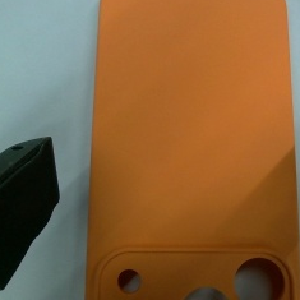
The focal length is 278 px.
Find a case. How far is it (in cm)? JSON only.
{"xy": [190, 109], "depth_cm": 9.8}
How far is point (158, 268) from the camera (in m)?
0.094
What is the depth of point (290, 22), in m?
0.123
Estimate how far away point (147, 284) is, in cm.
9.3
